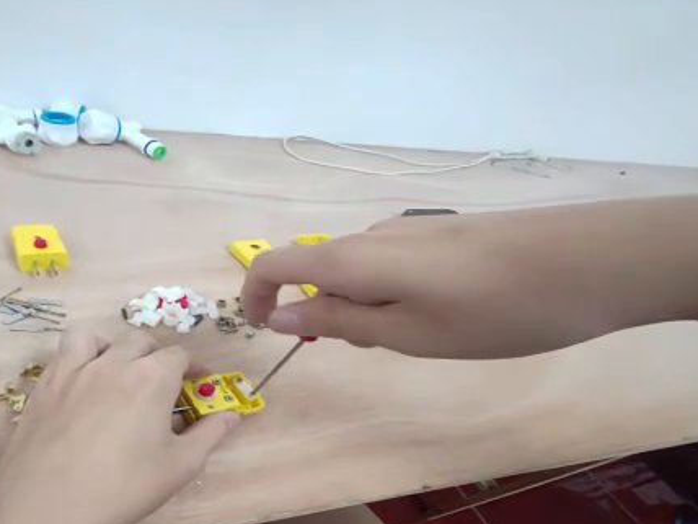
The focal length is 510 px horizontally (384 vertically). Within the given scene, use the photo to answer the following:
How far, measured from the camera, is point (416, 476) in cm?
29.5

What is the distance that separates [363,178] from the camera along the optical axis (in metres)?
0.681

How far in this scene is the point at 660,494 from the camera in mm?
1535

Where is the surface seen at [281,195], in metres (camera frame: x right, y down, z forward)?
(-0.072, -0.090, 0.579)

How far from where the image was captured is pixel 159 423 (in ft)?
0.636

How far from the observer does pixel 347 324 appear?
208mm

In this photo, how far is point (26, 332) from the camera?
0.281m

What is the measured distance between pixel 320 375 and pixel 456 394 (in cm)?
9.9

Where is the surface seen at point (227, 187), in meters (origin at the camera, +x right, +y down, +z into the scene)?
(-0.125, -0.102, 0.556)

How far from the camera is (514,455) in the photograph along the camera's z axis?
1.132ft

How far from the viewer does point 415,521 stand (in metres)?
0.976

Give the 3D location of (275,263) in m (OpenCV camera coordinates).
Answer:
(-0.030, 0.000, 0.221)

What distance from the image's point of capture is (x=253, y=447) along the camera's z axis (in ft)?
0.891
